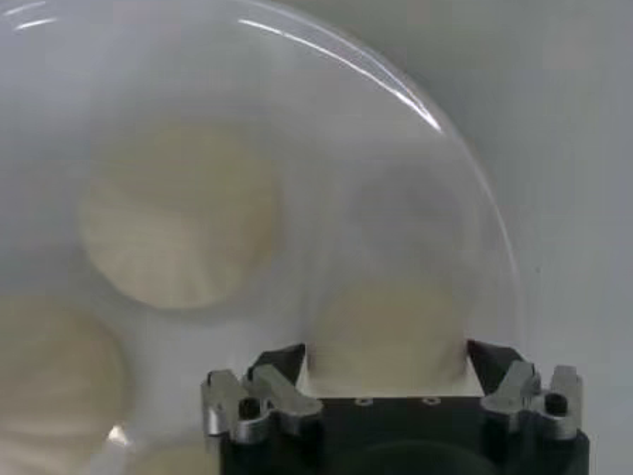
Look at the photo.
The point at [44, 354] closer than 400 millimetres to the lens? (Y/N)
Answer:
Y
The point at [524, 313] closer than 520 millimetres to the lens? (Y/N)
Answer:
Y
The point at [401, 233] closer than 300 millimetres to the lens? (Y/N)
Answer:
Y
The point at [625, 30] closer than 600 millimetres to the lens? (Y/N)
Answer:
Y
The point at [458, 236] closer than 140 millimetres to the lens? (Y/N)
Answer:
N
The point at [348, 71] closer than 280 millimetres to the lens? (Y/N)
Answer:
Y
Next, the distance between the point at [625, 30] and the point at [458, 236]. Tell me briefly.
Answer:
approx 165 millimetres
